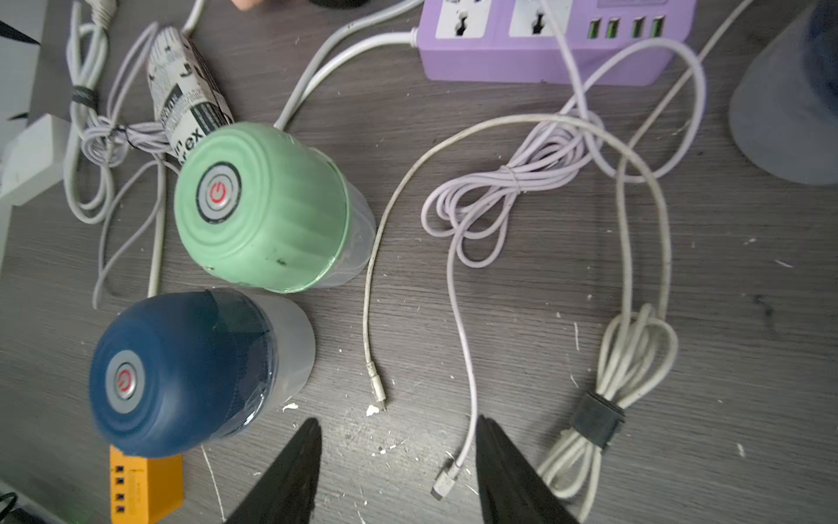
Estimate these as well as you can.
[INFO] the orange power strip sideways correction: Left: 223 millimetres.
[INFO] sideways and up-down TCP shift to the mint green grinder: Left: 60 millimetres and up: 45 millimetres.
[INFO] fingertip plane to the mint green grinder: 66 millimetres.
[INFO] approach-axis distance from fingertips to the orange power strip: 84 millimetres.
